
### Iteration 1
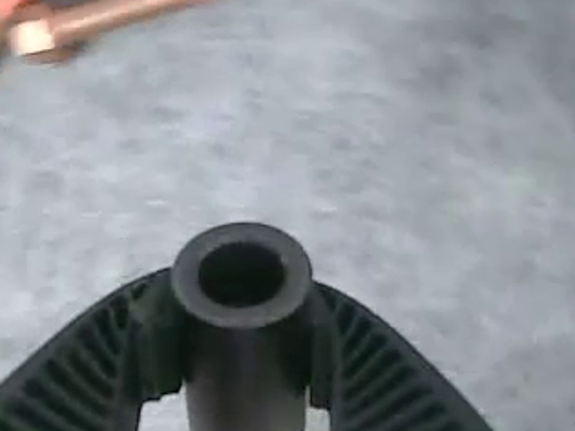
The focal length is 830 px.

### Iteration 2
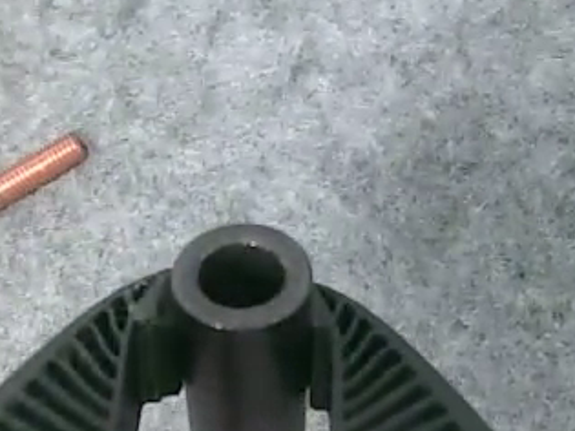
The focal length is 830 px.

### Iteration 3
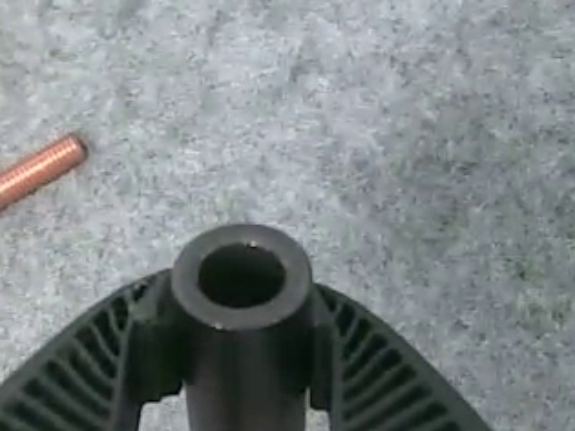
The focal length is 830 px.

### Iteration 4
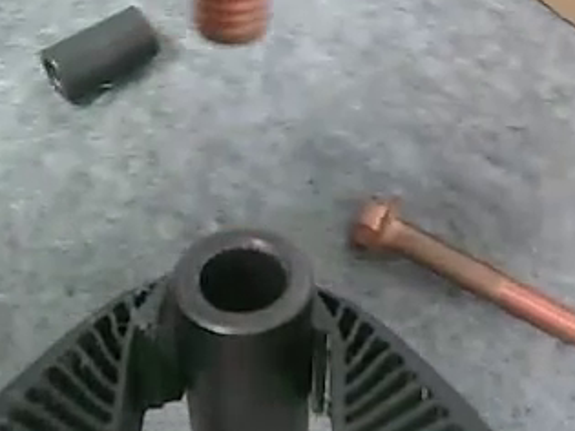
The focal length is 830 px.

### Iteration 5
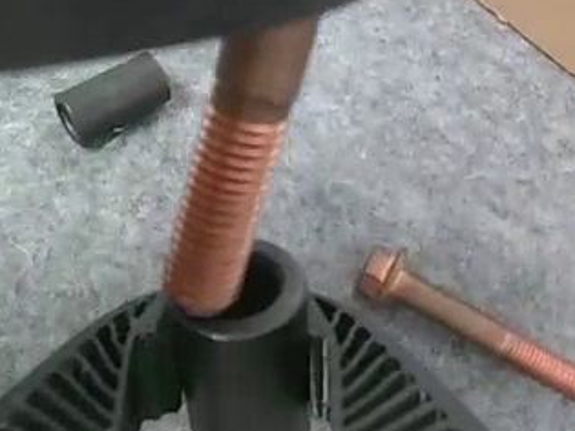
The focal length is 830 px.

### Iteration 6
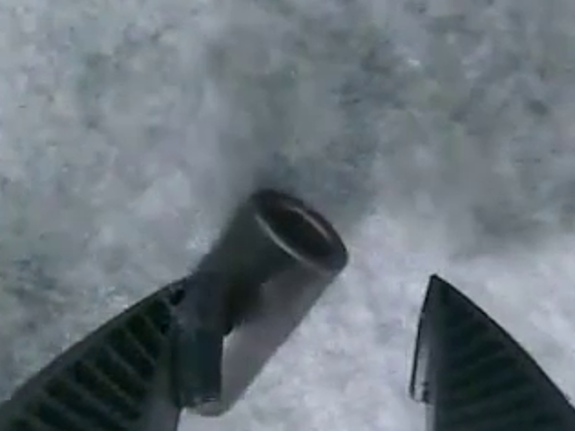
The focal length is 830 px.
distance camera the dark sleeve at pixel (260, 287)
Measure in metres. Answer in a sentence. The depth of the dark sleeve at pixel (260, 287) is 0.125 m.
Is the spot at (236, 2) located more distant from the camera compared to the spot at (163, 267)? no
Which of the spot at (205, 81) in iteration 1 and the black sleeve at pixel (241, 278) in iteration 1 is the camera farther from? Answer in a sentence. Of the spot at (205, 81) in iteration 1 and the black sleeve at pixel (241, 278) in iteration 1, the camera is farther from the spot at (205, 81) in iteration 1.
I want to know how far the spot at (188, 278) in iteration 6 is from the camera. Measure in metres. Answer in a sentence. The spot at (188, 278) in iteration 6 appears at a camera distance of 0.133 m.
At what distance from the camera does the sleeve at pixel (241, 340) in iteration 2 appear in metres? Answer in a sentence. The camera sees the sleeve at pixel (241, 340) in iteration 2 at a depth of 0.113 m.
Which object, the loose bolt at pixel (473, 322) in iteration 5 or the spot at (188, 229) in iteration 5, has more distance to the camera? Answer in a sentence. Between the loose bolt at pixel (473, 322) in iteration 5 and the spot at (188, 229) in iteration 5, the greater distance from the camera belongs to the loose bolt at pixel (473, 322) in iteration 5.
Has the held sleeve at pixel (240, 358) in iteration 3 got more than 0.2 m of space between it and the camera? no
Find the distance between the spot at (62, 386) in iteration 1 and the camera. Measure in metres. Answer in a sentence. The camera's distance to the spot at (62, 386) in iteration 1 comes out to 0.104 m.
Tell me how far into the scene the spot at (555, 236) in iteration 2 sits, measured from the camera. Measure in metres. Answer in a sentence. In camera coordinates, the spot at (555, 236) in iteration 2 has a depth of 0.211 m.
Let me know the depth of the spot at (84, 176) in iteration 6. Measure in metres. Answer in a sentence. The photo places the spot at (84, 176) in iteration 6 at a depth of 0.128 m.
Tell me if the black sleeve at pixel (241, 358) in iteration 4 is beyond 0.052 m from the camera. yes
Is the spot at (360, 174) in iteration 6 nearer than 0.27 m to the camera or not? yes
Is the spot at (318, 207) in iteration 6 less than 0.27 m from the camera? yes
